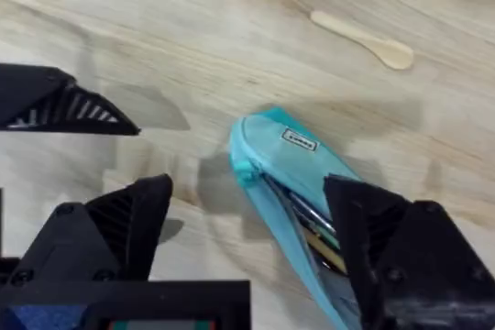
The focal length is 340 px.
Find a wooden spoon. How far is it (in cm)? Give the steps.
Pixel: (360, 41)
Opposite edges: (310, 19), (412, 62)
Size in the image = √((412 − 310)² + (62 − 19)²) = 111 px
Actual size ≈ 10.9 cm
Depth = focal length × actual size ÷ size in the image = 340 × 10.9 ÷ 111 = 33.4 cm
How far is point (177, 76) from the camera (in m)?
0.362
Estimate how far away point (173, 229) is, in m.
0.369
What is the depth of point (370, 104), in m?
0.340
